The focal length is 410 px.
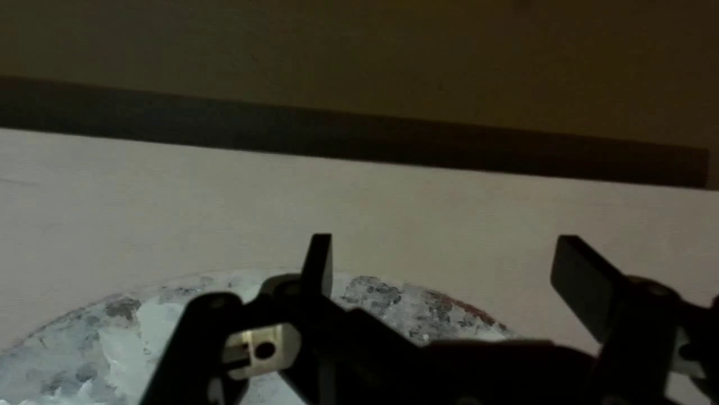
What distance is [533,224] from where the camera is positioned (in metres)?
0.321

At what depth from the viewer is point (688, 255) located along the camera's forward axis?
1.137ft

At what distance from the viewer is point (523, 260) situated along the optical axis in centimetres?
32.2

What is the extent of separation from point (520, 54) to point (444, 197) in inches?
5.34

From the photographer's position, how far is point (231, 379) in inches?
4.03

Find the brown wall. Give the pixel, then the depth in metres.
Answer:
[393, 56], 0.321 metres

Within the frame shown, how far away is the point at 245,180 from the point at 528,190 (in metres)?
0.212

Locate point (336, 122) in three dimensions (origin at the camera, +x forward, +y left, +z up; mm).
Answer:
(324, 20, 64)

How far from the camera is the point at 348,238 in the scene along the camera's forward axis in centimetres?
30.0

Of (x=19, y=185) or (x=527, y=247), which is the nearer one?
(x=19, y=185)

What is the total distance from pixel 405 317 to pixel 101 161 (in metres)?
0.237

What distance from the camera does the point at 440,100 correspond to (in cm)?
33.1

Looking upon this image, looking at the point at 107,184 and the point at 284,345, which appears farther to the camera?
the point at 107,184

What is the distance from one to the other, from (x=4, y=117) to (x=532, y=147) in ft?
1.324

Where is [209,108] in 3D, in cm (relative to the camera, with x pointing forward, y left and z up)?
(31.2, 11.5, 7.3)

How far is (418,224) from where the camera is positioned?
1.006 ft

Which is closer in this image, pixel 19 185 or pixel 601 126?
pixel 19 185

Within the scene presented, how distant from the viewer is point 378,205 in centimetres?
30.1
